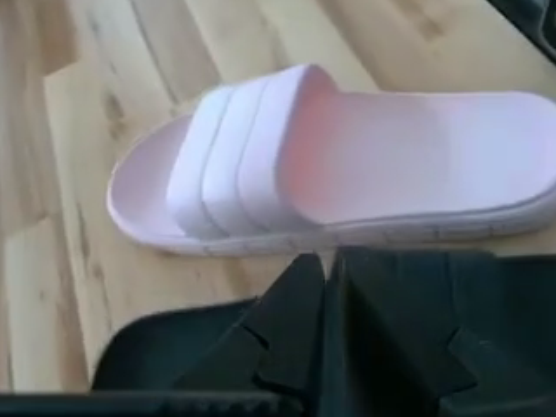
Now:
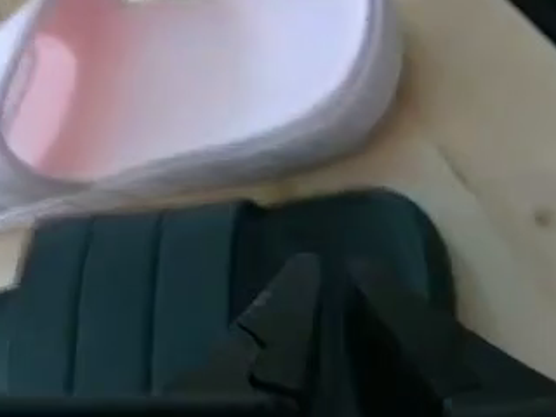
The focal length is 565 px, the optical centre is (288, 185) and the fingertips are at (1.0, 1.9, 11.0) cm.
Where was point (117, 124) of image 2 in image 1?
[336, 184]
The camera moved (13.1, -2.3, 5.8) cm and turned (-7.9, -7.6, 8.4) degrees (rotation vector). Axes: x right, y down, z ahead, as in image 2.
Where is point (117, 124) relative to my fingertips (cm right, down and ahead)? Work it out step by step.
In image 1: (336, 184)
Lens distortion: small
Corrected for the turn = (336, 184) rotated by (7.9, 7.6, -8.4) degrees = (407, 92)
Disparity in x = 407 - 117 = 290 px
Pixels from centre = 407 - 288 = 119 px
Depth = (focal length * move right - pixels from centre * move ahead) / disparity = (565 * 13.1 - 119 * 5.8) / 290 = (7401.5 - 690.2) / 290 = 6711.3 / 290 = 23.1 cm
Right of the camera = (x - centre x) * depth / focal length = (117 - 288) * 23.1 / 565 = -7.0 cm
Down from the camera = (y - centre y) * depth / focal length = (124 - 185) * 23.1 / 565 = -2.5 cm
Offset = (right, down, depth) - fingertips = (-7.0, -2.5, 23.1) - (1.0, 1.9, 11.0) = (-8.0, -4.4, 12.1) cm
Is that point where the fingertips would close? no
